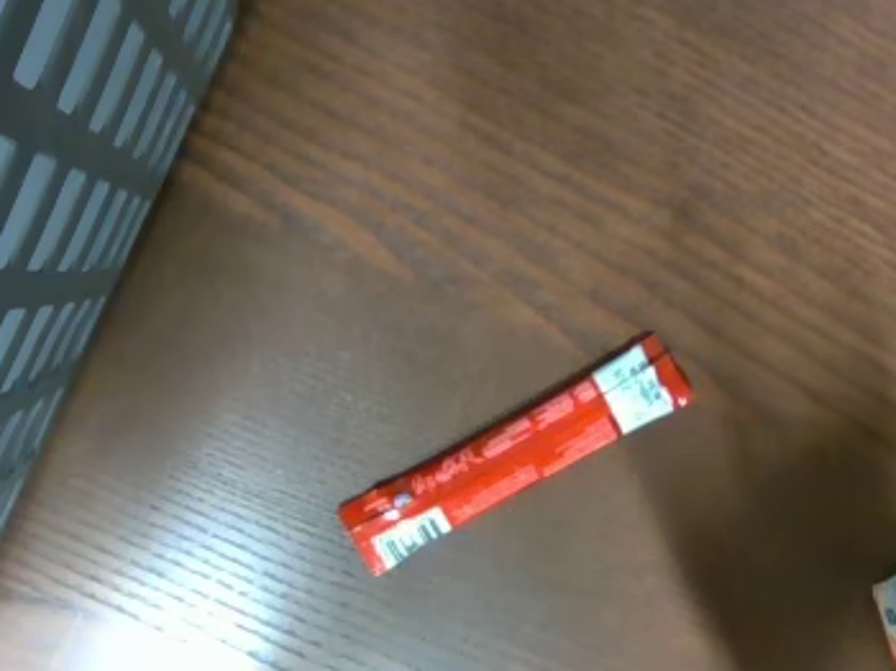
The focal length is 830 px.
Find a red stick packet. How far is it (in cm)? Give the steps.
Position in the image: (631, 390)
Opposite edges: (356, 542), (673, 365)
Span in pixels = √((673 - 356)² + (542 - 365)²) = 363 px
True span ≈ 15.6 cm
Depth = focal length × true span / span in pixels = 830 × 15.6 / 363 = 35.7 cm
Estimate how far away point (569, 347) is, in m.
0.360
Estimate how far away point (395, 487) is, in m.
0.356
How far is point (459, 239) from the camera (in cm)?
34.9
